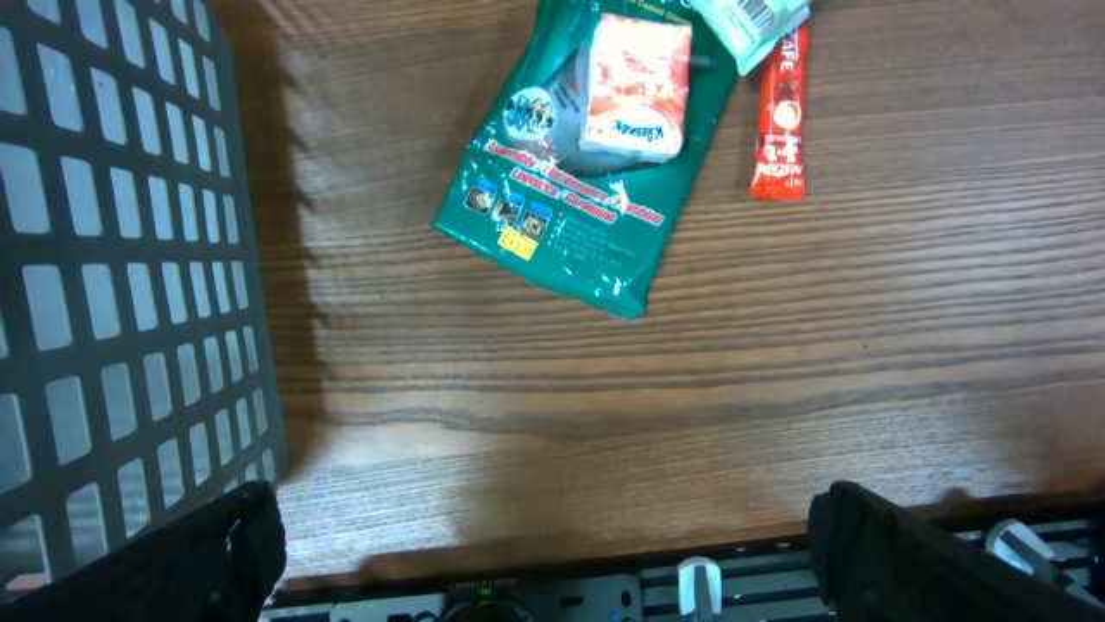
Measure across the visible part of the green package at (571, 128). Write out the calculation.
True size: about 12.8 cm
Edges: (495, 98), (695, 177)
Size in the image = sqrt((695 - 495)^2 + (177 - 98)^2) = 215 px
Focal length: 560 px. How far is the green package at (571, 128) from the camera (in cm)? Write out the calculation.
Depth = focal length * true size / size in the image = 560 * 12.8 / 215 = 33.3 cm
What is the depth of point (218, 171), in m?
0.294
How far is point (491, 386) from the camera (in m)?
0.367
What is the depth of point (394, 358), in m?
0.365
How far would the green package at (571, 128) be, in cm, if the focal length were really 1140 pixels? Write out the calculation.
Depth = focal length * true size / size in the image = 1140 * 12.8 / 215 = 67.9 cm
